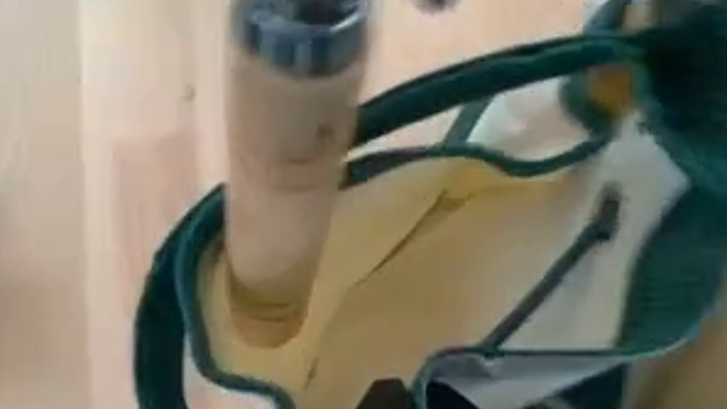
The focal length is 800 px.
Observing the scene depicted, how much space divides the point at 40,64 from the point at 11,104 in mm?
20

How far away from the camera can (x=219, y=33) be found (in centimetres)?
30.4

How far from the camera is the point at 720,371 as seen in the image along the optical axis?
0.220 metres

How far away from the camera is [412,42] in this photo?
28.5 centimetres

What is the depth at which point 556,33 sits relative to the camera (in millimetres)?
272

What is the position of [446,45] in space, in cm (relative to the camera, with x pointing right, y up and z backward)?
(2.9, 5.4, -28.2)

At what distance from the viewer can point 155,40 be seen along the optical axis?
310mm

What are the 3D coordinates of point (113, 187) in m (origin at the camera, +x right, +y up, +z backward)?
(-0.093, 0.006, -0.297)

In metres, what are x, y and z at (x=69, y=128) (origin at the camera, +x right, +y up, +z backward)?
(-0.113, 0.029, -0.309)

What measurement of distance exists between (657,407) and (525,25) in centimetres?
13.3

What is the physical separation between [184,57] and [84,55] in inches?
1.72

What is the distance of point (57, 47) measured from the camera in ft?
1.052

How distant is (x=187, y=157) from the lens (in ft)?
0.961

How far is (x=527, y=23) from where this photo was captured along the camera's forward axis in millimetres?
278

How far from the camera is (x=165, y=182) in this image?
292mm
